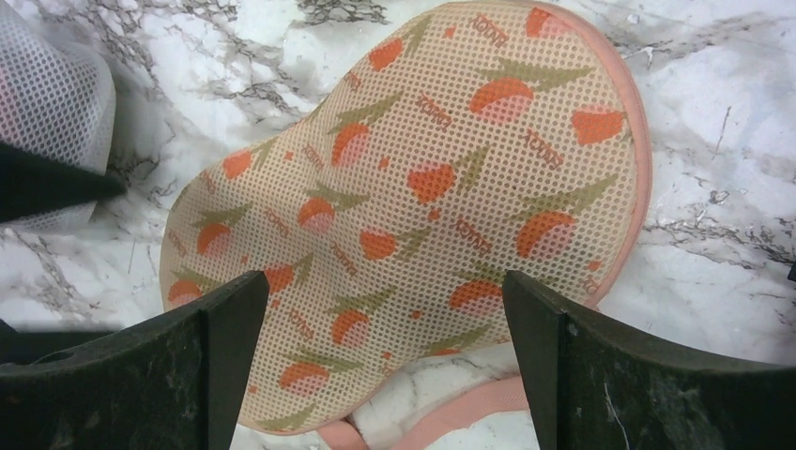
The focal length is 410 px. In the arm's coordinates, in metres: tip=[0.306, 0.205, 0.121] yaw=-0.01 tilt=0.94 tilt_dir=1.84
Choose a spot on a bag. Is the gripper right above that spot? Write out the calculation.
Bag: pixel (460, 172)
Going straight down, the gripper lands at: (428, 264)
Error right in the picture ≈ 0.018 m
Error up in the picture ≈ 0.045 m
Picture right, in the arm's axes = (cos(yaw), sin(yaw)) = (cos(-0.01), sin(-0.01)) = (1.000, -0.010)
Picture up, in the arm's axes = (-sin(yaw), cos(yaw)) = (0.010, 1.000)
Move = error right * picture right + error up * picture up = 0.018 * (1.000, -0.010) + 0.045 * (0.010, 1.000) = (0.018, 0.045) m
Goal = tip + move = (0.306, 0.205) + (0.018, 0.045) = (0.324, 0.250) m
Distance to move = sqrt(0.018^2 + 0.045^2) = 0.048 m
Lined up (within 0.02 m)? 0.048 >= 0.02, so no
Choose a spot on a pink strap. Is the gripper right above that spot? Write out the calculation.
Pink strap: pixel (498, 396)
Going straight down, the gripper lands at: (428, 264)
Error right in the picture ≈ 0.029 m
Error up in the picture ≈ -0.082 m
Picture right, in the arm's axes = (cos(yaw), sin(yaw)) = (cos(-0.01), sin(-0.01)) = (1.000, -0.010)
Picture up, in the arm's axes = (-sin(yaw), cos(yaw)) = (0.010, 1.000)
Move = error right * picture right + error up * picture up = 0.029 * (1.000, -0.010) + (-0.082) * (0.010, 1.000) = (0.028, -0.082) m
Goal = tip + move = (0.306, 0.205) + (0.028, -0.082) = (0.334, 0.123) m
Distance to move = sqrt(0.028^2 + (-0.082)^2) = 0.087 m
Lined up (within 0.02 m)? 0.087 >= 0.02, so no
